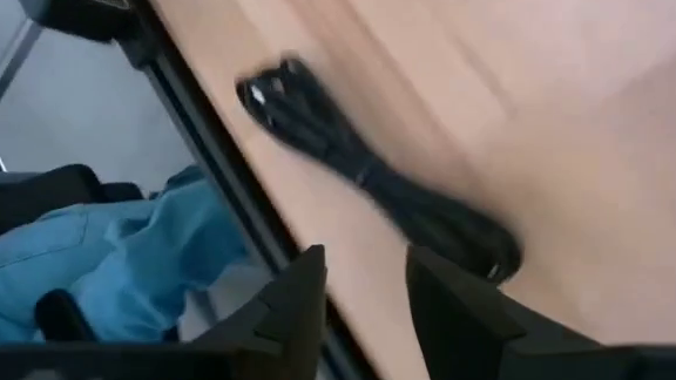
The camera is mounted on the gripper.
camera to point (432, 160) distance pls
Depth: 17.5 cm.

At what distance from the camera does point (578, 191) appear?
Depth: 15.2 cm.

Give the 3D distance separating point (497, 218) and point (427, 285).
~8.9 cm

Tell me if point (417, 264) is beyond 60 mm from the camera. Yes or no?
Yes

